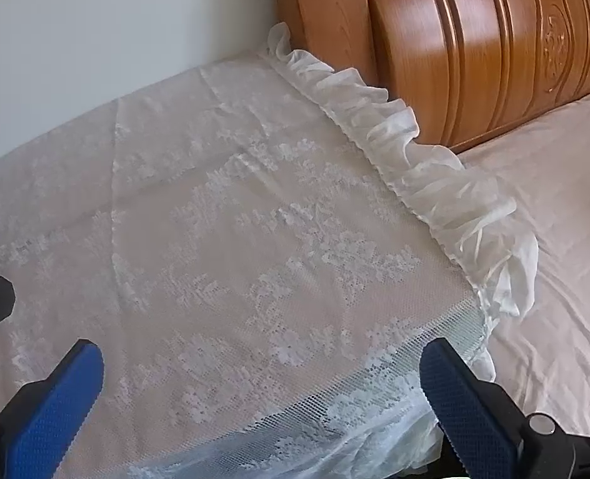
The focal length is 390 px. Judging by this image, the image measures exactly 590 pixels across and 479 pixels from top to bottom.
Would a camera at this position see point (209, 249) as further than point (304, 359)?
Yes

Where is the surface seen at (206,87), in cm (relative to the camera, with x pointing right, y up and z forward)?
(-13.9, 24.6, 57.7)

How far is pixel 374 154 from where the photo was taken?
426 mm

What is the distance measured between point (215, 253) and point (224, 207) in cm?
5.9

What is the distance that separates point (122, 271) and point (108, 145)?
0.245m

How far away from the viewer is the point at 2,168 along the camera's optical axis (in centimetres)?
52.6

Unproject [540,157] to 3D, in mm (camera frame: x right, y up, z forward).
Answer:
(656, 213, 855)

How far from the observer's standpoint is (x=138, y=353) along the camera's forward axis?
30.6 cm

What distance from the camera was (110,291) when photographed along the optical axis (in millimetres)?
348

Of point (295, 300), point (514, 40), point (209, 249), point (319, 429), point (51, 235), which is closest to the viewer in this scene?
point (319, 429)

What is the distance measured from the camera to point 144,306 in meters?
0.335

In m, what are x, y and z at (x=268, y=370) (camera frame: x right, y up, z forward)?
(-0.020, -0.103, 0.291)

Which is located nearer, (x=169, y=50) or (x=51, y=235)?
(x=51, y=235)

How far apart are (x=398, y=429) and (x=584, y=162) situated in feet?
3.053

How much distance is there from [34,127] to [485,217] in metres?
0.713

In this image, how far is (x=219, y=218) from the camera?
0.393m

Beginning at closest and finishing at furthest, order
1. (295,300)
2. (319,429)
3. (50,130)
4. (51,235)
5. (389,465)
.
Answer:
(319,429) < (295,300) < (51,235) < (389,465) < (50,130)

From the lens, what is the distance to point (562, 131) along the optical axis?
914 millimetres

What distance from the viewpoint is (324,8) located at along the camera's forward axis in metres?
0.551

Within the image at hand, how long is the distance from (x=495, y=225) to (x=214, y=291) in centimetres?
27.2

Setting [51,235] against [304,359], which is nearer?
[304,359]

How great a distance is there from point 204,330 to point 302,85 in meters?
0.385

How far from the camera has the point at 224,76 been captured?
1.944 feet
